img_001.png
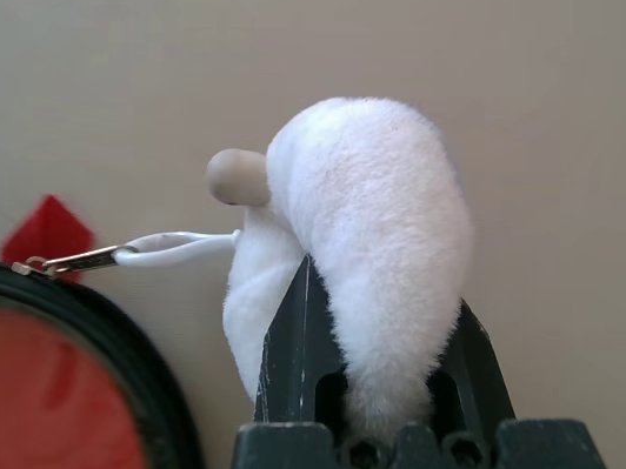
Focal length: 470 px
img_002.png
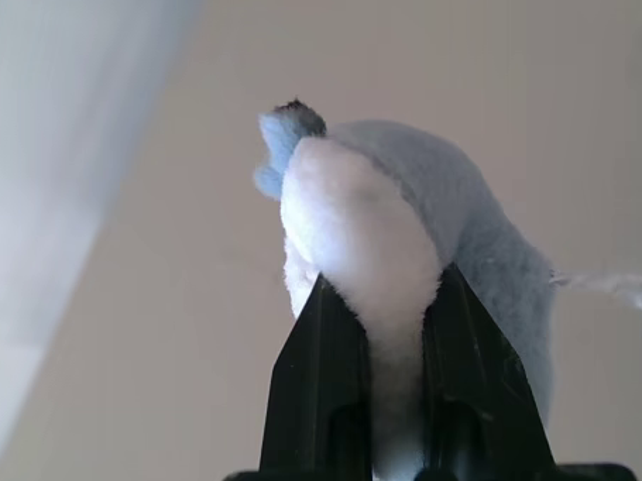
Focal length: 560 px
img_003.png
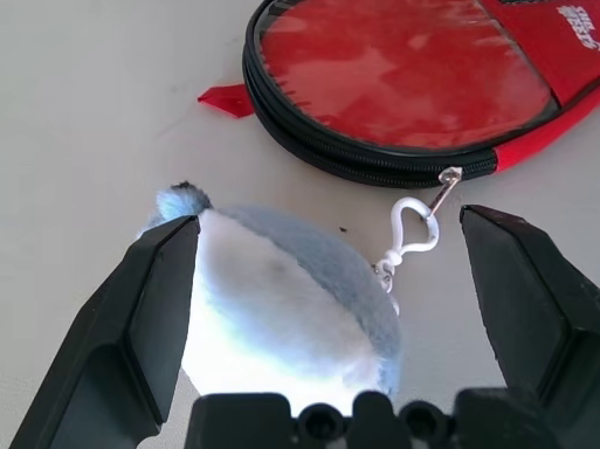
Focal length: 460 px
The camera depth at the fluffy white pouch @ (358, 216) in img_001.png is 9.4 cm.
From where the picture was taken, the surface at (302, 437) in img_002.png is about 7.8 cm away.
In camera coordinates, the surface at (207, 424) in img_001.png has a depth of 15.8 cm.
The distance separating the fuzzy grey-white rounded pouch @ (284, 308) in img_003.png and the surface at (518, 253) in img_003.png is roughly 7.3 cm.
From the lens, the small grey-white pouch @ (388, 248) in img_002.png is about 10.6 cm away.
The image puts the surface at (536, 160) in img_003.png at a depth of 25.8 cm.
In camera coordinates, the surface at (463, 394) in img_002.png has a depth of 8.2 cm.
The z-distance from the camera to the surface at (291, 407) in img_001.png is 7.9 cm.
